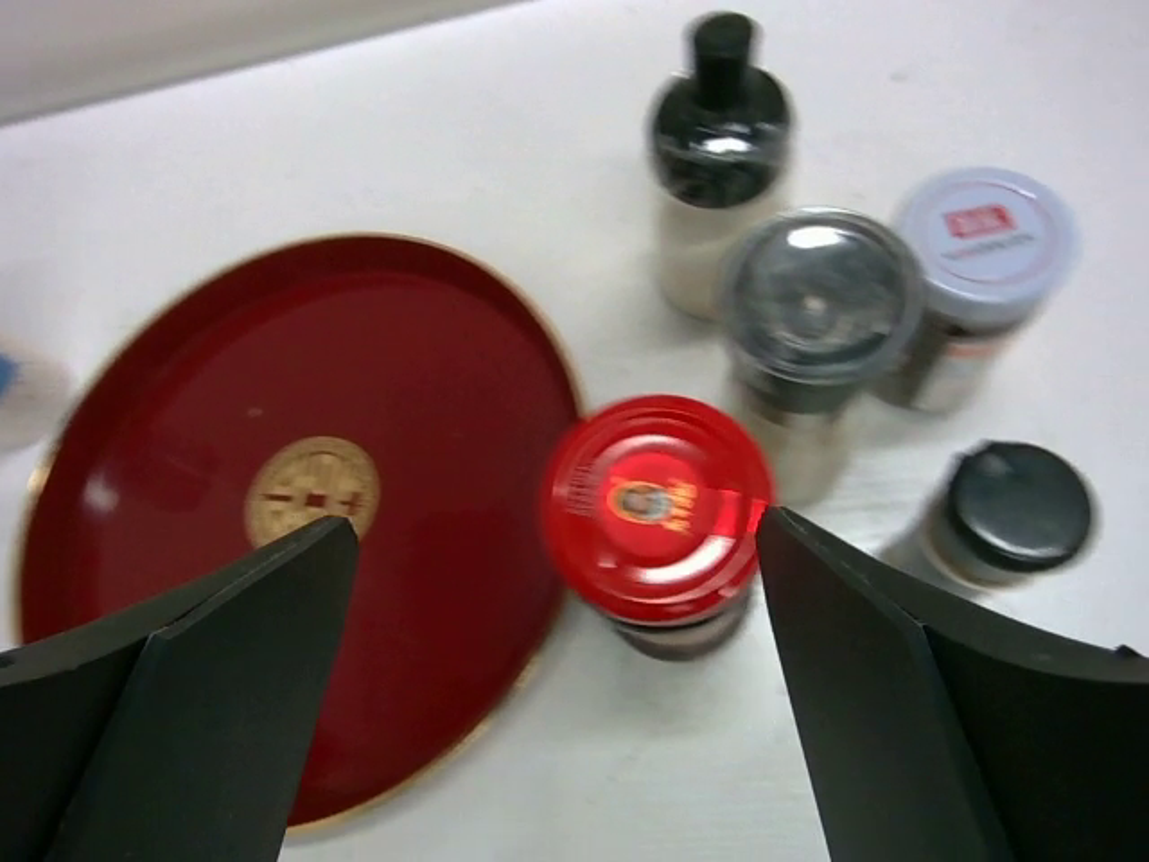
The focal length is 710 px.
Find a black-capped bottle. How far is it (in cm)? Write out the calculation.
Location: (724, 117)
Opposite edges: (650, 157), (785, 173)
Span in the image = sqrt((785 - 650)^2 + (173 - 157)^2) = 136 px
Real span ≈ 5.4 cm
Depth = focal length * real span / span in the image = 710 * 5.4 / 136 = 28.2 cm
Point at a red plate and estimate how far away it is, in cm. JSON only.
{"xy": [365, 378], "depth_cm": 38.7}
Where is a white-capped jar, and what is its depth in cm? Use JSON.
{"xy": [991, 234], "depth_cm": 25.2}
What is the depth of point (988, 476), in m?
0.209
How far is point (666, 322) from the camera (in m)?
0.371
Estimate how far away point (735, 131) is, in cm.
26.6
